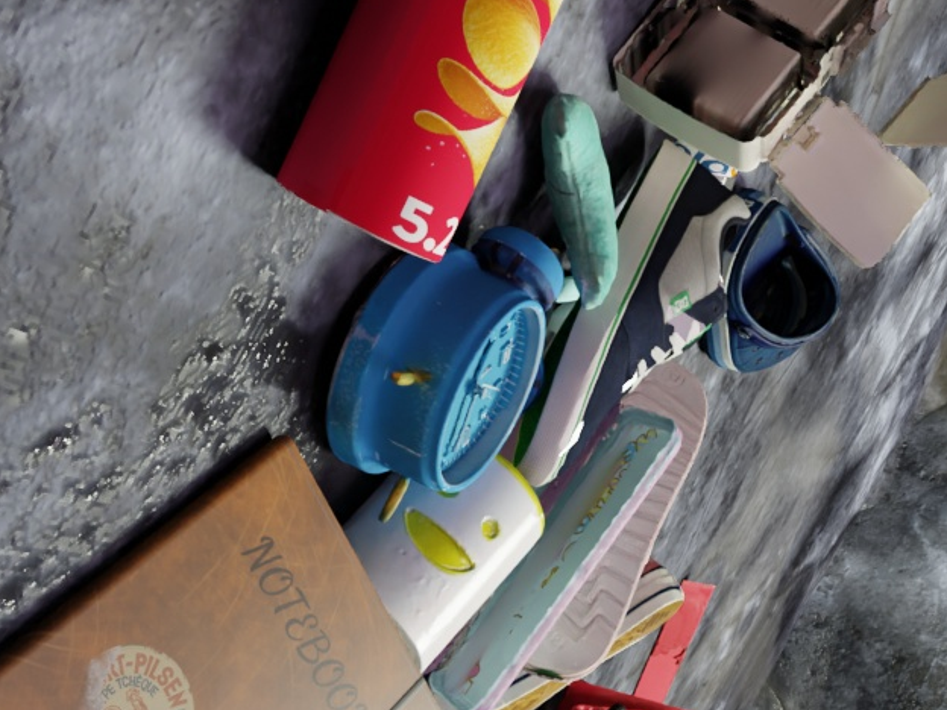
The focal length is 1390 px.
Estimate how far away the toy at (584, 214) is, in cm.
69.6
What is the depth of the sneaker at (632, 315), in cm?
77.9
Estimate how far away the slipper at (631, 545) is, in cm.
92.2
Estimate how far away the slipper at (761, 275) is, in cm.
110.2
